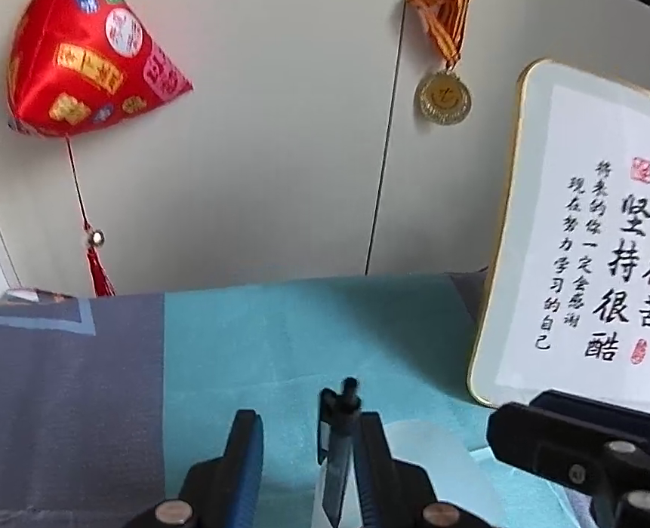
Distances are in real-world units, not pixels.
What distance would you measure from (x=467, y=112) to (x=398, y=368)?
0.343m

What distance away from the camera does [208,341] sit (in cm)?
33.9

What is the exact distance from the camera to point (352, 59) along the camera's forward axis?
482 mm

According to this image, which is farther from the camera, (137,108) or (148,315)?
(137,108)

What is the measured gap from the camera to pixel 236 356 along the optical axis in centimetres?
33.0

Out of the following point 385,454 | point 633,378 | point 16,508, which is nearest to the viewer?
point 385,454

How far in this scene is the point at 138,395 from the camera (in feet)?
0.961

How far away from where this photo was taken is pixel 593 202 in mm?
270

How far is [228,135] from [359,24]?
0.194m

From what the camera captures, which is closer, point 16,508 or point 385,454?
point 385,454

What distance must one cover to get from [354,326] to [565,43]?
46.3 cm

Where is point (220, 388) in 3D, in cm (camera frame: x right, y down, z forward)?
(-7.2, 8.5, 30.5)

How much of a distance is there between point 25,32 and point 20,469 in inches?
13.82

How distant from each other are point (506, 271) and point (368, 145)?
31.4 centimetres

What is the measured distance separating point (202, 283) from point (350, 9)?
0.410 m

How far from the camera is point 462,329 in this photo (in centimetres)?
37.0

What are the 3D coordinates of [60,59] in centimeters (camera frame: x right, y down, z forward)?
(-20.7, -16.9, 29.9)

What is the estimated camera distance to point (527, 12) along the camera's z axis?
1.525 feet

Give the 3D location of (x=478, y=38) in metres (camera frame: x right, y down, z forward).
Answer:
(0.180, -0.271, 0.482)

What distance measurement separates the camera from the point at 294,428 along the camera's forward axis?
11.26 inches

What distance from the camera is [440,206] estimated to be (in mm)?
628

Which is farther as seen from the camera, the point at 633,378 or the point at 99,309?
the point at 99,309

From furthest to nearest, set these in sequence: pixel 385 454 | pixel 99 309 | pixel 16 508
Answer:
pixel 99 309, pixel 16 508, pixel 385 454
